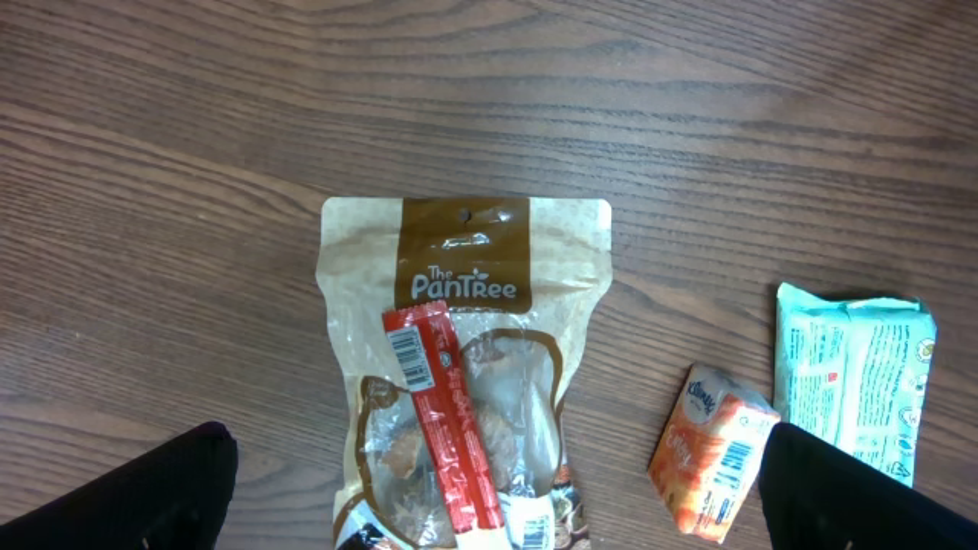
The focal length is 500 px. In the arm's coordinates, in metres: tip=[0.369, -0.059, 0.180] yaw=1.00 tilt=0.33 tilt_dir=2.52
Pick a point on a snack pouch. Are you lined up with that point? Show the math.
Snack pouch: at (853, 352)
Where the gripper would land: (482, 301)
Error right in the image ≈ 0.196 m
Error up in the image ≈ -0.025 m
Image right, in the arm's axes = (cos(yaw), sin(yaw)) = (cos(1.00), sin(1.00)) = (0.540, 0.841)
Image up, in the arm's axes = (-sin(yaw), cos(yaw)) = (-0.841, 0.540)
Move = error right × image right + error up × image up = 0.196 × (0.540, 0.841) + (-0.025) × (-0.841, 0.540) = (0.127, 0.151) m
New position = tip + move = (0.369, -0.059) + (0.127, 0.151) = (0.496, 0.092) m
Length of the move = √(0.127² + 0.151²) = 0.197 m
Lined up (within 0.02 m)? 0.197 ≥ 0.02, so no
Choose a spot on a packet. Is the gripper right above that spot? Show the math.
Packet: at (705, 466)
Where the gripper would land: (482, 301)
Error right in the image ≈ 0.110 m
Error up in the image ≈ -0.078 m
Image right, in the arm's axes = (cos(yaw), sin(yaw)) = (cos(1.00), sin(1.00)) = (0.540, 0.841)
Image up, in the arm's axes = (-sin(yaw), cos(yaw)) = (-0.841, 0.540)
Move = error right × image right + error up × image up = 0.110 × (0.540, 0.841) + (-0.078) × (-0.841, 0.540) = (0.125, 0.050) m
New position = tip + move = (0.369, -0.059) + (0.125, 0.050) = (0.494, -0.009) m
Length of the move = √(0.125² + 0.050²) = 0.135 m
Lined up (within 0.02 m)? 0.135 ≥ 0.02, so no
